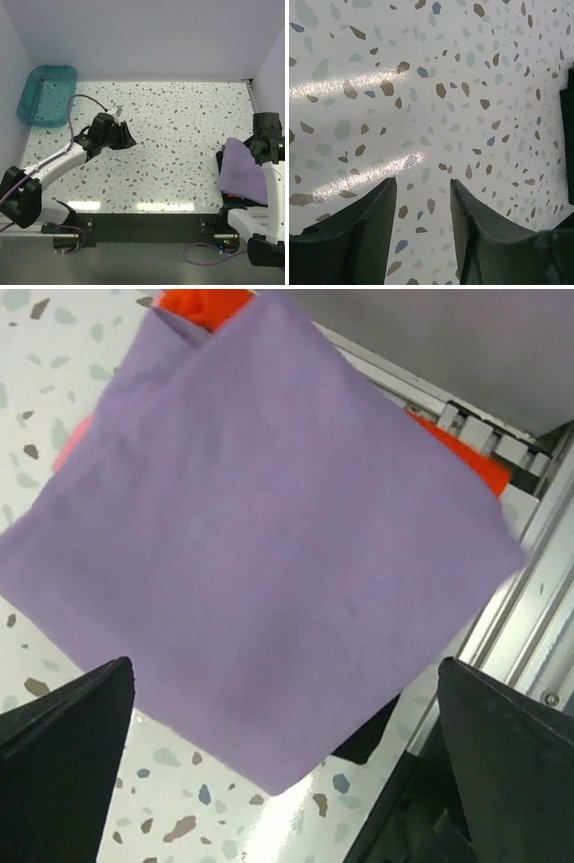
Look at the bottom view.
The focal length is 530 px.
Distance from the fingertips to the folded purple t-shirt at pixel (250, 535): 15.7 cm.
